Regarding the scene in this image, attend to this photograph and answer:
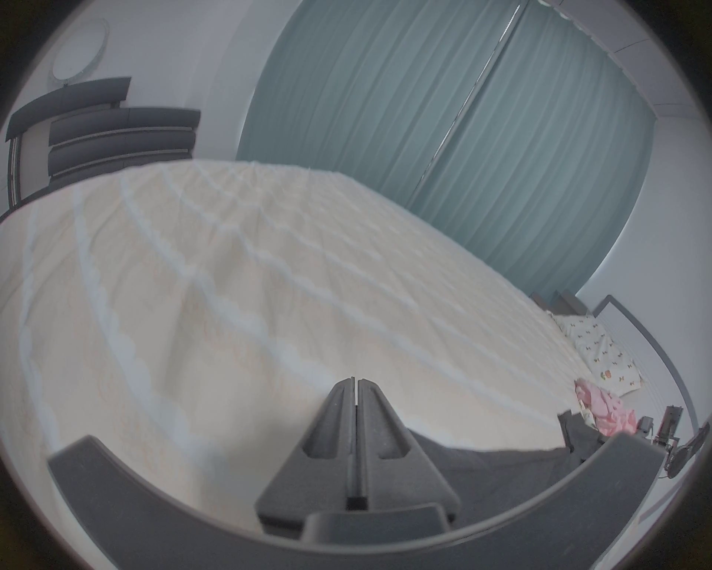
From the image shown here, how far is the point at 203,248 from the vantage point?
6.26 inches

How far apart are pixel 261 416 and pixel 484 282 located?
70.0cm

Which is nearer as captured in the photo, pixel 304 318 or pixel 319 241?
pixel 304 318

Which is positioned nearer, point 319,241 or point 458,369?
point 458,369

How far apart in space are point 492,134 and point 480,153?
15.8 cm

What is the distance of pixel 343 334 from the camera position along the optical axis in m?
0.16

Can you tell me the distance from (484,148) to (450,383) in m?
1.45

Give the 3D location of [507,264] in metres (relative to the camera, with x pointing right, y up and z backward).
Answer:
(1.135, 0.156, -1.206)

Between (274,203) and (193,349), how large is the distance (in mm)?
287

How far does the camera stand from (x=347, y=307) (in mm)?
190

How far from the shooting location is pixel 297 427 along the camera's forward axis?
0.302 feet

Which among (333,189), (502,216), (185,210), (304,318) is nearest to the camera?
(304,318)

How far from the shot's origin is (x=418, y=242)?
0.53 meters

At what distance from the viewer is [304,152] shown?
1.32 m

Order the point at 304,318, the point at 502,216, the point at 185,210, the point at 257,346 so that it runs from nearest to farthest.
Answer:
the point at 257,346 < the point at 304,318 < the point at 185,210 < the point at 502,216

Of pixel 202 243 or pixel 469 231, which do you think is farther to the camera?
pixel 469 231

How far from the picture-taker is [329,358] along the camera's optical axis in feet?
0.45

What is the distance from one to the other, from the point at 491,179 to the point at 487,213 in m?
0.23

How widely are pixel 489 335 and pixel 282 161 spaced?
1.82m

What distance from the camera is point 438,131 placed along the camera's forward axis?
3.225 feet

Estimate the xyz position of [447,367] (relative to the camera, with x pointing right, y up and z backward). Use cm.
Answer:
(9.9, -8.8, -18.5)

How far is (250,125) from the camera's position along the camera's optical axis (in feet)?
4.30

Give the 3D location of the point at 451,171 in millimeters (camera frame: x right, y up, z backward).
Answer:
(637, 755, -1074)
